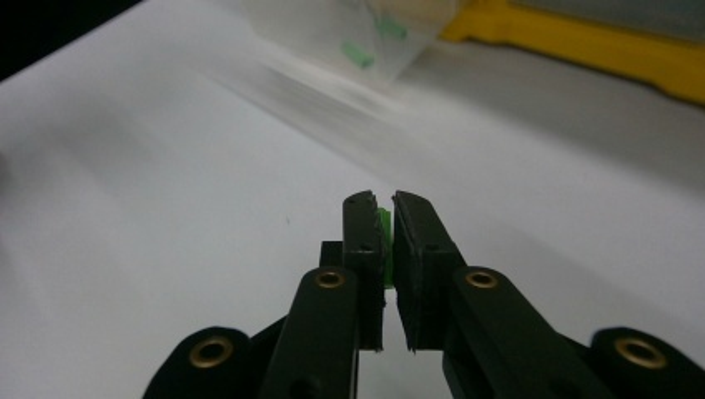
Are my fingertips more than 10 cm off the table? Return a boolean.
false
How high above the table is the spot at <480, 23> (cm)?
2
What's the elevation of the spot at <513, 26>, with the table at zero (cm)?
2
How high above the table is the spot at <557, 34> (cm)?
2
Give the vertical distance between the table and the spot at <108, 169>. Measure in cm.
0
